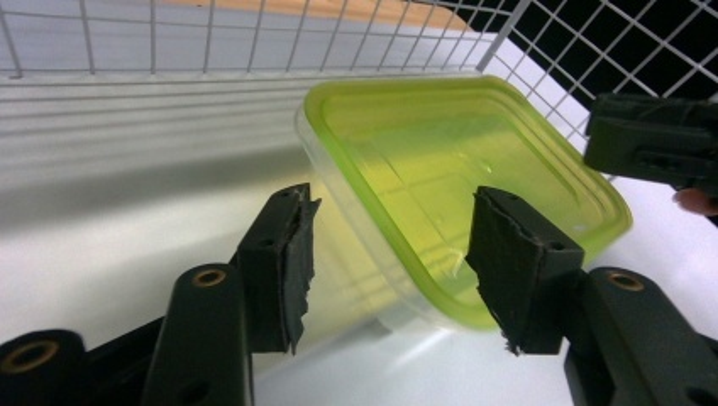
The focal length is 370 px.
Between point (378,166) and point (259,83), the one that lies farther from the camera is point (259,83).
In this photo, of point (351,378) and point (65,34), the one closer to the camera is point (351,378).
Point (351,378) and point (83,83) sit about 172 mm from each other.
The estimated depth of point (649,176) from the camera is 156 mm.
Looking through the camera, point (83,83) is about 162 mm away.
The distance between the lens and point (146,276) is 124 mm.
